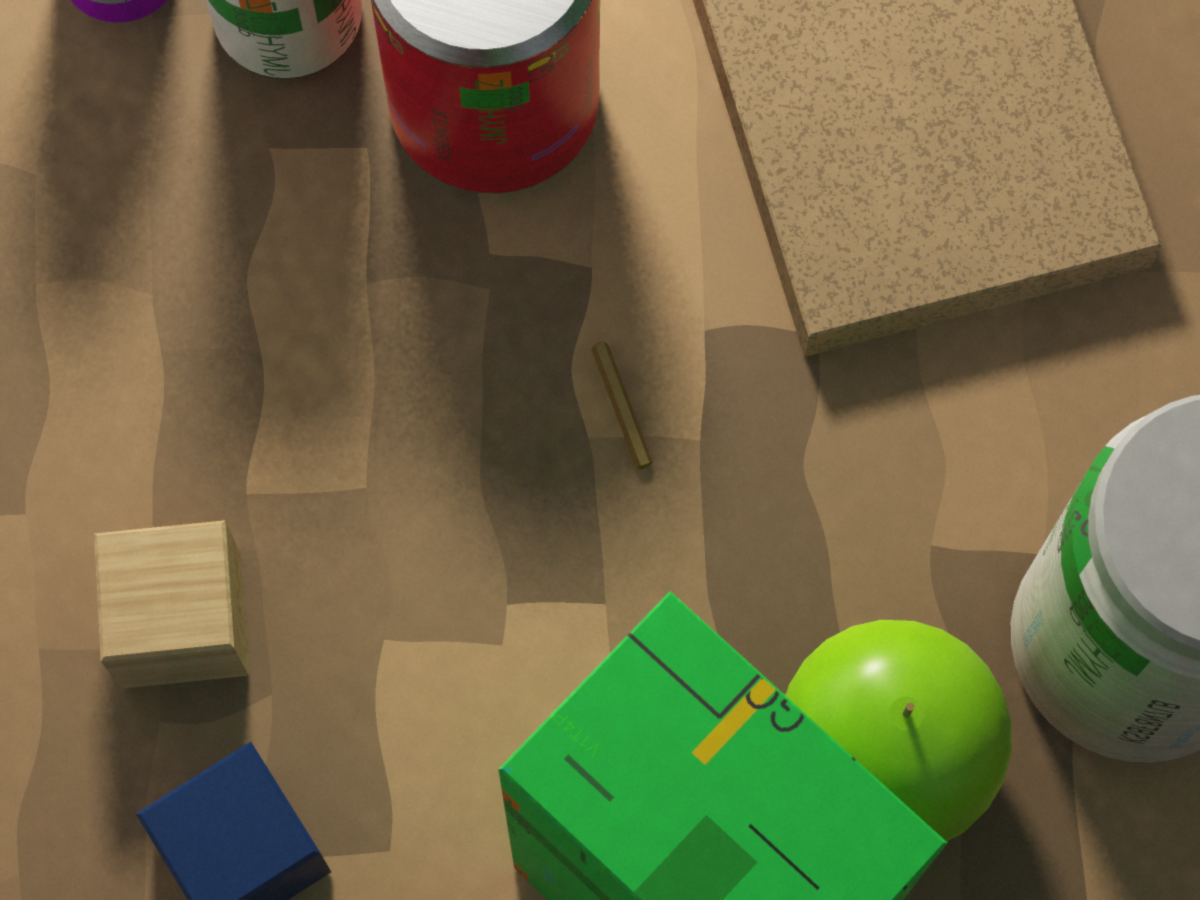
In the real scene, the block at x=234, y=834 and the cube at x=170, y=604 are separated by 7.7 cm, point to point.
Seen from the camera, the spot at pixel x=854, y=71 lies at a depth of 94.6 cm.
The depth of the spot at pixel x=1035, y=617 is 85.5 cm.
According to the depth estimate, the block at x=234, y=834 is 84.5 cm from the camera.
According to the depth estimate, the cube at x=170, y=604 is 86.6 cm from the camera.
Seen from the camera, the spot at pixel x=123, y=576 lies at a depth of 86.9 cm.
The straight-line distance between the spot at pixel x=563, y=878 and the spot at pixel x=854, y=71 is 31.1 cm.
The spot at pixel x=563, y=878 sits 80.0 cm from the camera.
